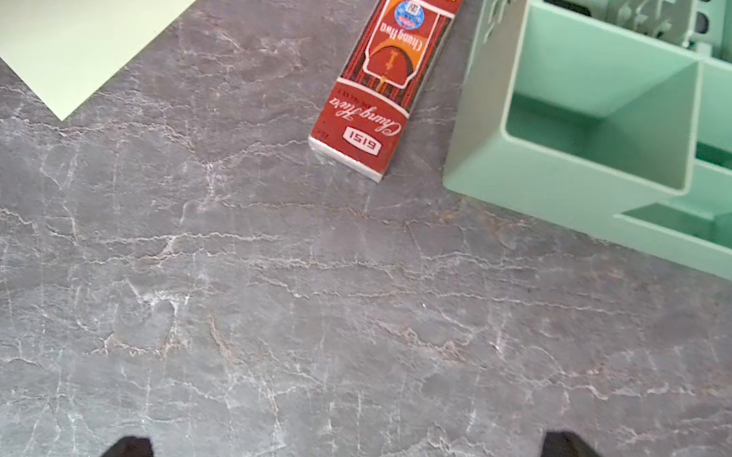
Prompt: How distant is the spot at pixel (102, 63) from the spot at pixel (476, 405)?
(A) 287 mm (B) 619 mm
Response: (A)

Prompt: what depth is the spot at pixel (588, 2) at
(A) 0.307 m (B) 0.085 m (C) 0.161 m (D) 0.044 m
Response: (A)

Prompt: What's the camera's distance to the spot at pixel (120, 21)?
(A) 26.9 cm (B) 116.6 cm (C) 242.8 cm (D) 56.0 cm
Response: (A)

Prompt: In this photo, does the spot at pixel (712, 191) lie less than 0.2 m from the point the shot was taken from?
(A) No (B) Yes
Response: (A)

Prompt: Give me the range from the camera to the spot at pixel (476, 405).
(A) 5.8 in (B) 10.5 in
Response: (B)

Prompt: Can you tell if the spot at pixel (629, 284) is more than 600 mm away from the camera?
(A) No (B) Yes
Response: (A)

